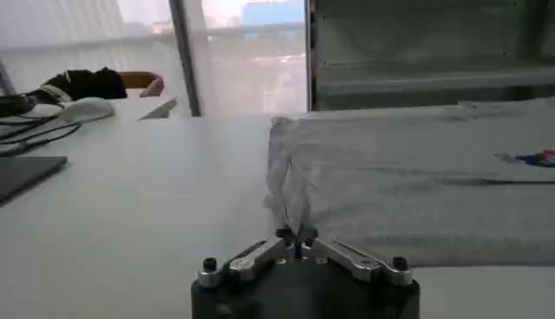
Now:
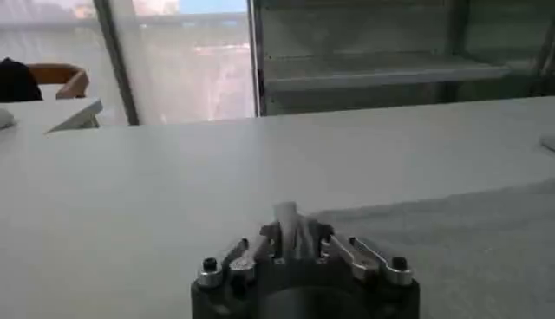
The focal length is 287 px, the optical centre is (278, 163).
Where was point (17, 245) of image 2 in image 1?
[124, 189]
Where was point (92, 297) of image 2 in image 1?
[174, 223]
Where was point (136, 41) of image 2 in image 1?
[204, 51]
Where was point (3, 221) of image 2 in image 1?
[113, 174]
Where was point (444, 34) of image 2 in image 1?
[517, 37]
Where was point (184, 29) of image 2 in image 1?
[246, 40]
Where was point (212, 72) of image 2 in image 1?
[269, 79]
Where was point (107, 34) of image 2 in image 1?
[180, 45]
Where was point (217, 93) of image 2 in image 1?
[273, 98]
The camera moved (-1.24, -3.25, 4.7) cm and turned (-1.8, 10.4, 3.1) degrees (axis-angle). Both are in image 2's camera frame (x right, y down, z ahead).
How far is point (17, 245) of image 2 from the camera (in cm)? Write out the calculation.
Match in image 1: (124, 189)
Lens distortion: small
Corrected for the turn = (124, 189) rotated by (1.8, -10.4, -3.1) degrees = (51, 193)
Parallax in y = 193 - 245 = -52 px
Pixels from centre = 193 - 163 = 30 px
Depth = (focal length · move down - pixels from centre · move ahead) / parallax = (287 · (-3.25) - 30 · 4.7) / (-52) = (-932.75 - 141) / (-52) = -1073.75 / (-52) = 20.6 cm
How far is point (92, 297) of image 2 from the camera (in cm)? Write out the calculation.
Match in image 1: (174, 223)
Lens distortion: small
Corrected for the turn = (174, 223) rotated by (1.8, -10.4, -3.1) degrees = (115, 226)
Parallax in y = 226 - 297 = -71 px
Pixels from centre = 226 - 163 = 63 px
Depth = (focal length · move down - pixels from centre · move ahead) / parallax = (287 · (-3.25) - 63 · 4.7) / (-71) = (-932.75 - 296.1) / (-71) = -1228.85 / (-71) = 17.3 cm
